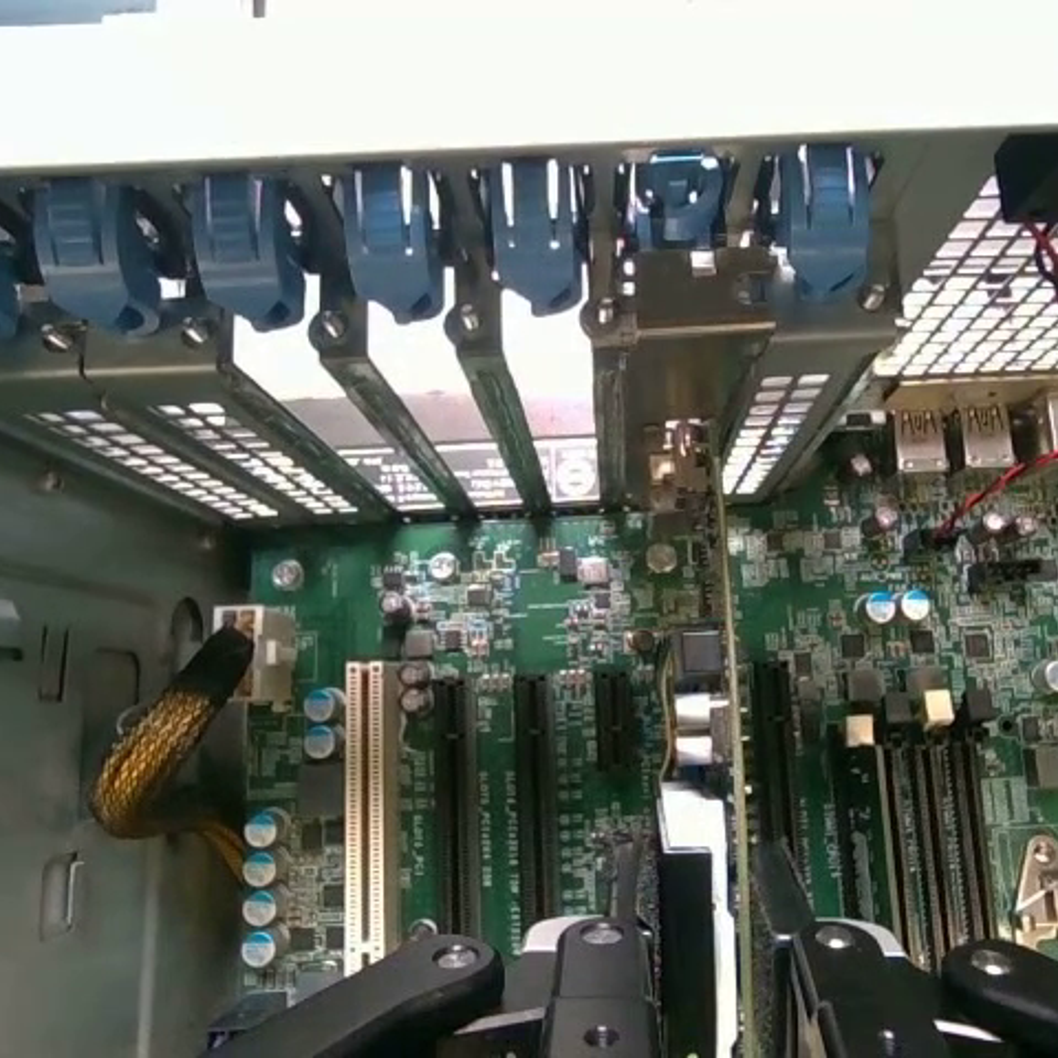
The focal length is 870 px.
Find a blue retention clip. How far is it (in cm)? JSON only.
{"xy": [245, 247], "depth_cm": 11.6}
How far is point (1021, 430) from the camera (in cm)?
23.1
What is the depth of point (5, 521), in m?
0.149
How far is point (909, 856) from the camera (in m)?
0.218
